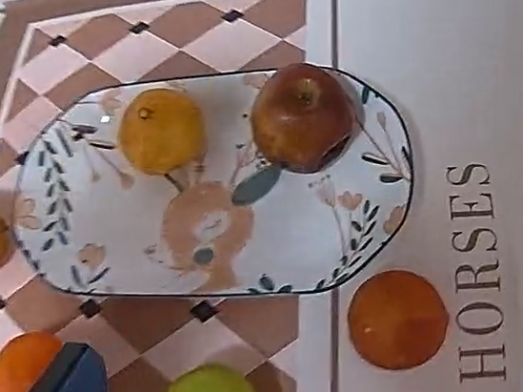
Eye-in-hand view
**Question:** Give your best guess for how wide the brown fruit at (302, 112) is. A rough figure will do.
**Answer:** 67mm

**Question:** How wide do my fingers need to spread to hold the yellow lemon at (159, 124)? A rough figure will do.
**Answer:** 57mm

